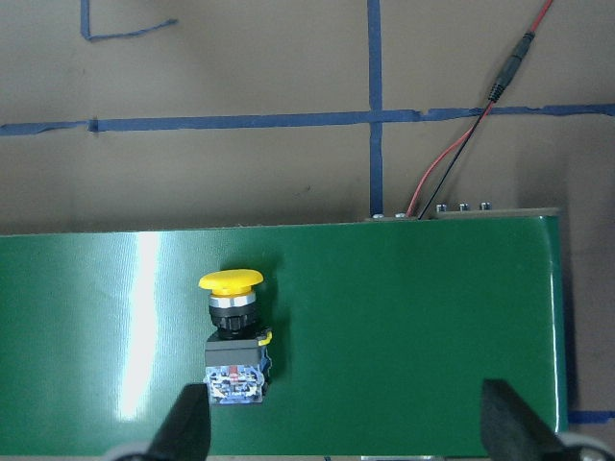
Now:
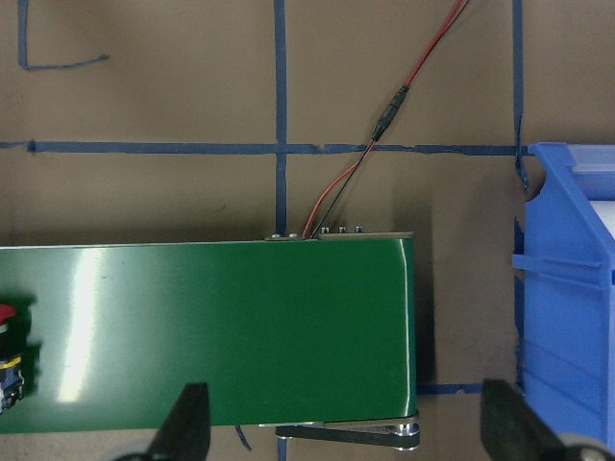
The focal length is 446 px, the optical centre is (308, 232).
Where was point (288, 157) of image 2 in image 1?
[384, 126]
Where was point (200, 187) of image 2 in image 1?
[280, 166]
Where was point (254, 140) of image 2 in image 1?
[343, 108]
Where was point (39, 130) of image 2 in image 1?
[102, 106]
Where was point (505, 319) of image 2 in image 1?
out of view
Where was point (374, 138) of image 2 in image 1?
[492, 98]
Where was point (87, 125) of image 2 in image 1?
[154, 98]
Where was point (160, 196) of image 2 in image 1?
[235, 177]
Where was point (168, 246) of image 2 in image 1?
[249, 228]
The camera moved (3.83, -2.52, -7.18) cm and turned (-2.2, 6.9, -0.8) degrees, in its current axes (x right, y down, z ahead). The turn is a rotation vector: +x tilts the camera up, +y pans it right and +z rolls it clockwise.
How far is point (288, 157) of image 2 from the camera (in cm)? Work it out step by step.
Same point in image 1: (384, 126)
Lens distortion: small
Corrected for the turn = (384, 126) rotated by (2.2, -6.9, 0.8) degrees = (332, 110)
Shift in y = 110 - 157 = -47 px
Pixels from centre = 110 - 232 = -122 px
Depth = (focal length × move down - pixels from centre × move ahead) / shift = (446 × (-2.52) - (-122) × (-7.18)) / (-47) = (-1123.92 - 875.96) / (-47) = -1999.88 / (-47) = 42.6 cm
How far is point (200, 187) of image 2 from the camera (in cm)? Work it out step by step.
Same point in image 1: (280, 166)
Lens distortion: small
Corrected for the turn = (280, 166) rotated by (2.2, -6.9, 0.8) degrees = (226, 146)
Shift in y = 146 - 187 = -41 px
Pixels from centre = 146 - 232 = -86 px
Depth = (focal length × move down - pixels from centre × move ahead) / shift = (446 × (-2.52) - (-86) × (-7.18)) / (-41) = (-1123.92 - 617.48) / (-41) = -1741.4 / (-41) = 42.5 cm
